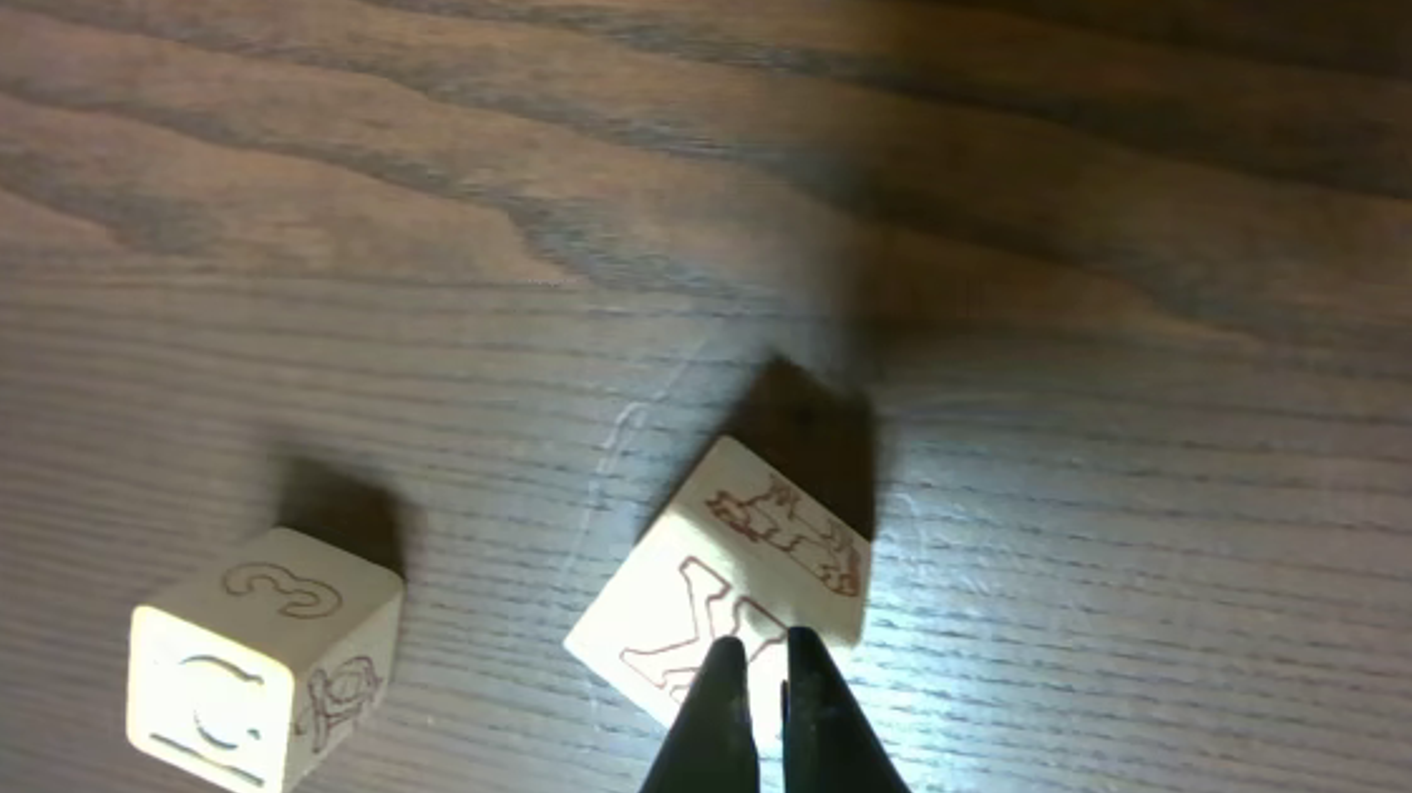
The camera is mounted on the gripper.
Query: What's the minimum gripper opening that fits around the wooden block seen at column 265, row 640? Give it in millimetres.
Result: 43 mm
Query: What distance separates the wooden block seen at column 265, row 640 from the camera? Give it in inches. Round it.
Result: 5 in
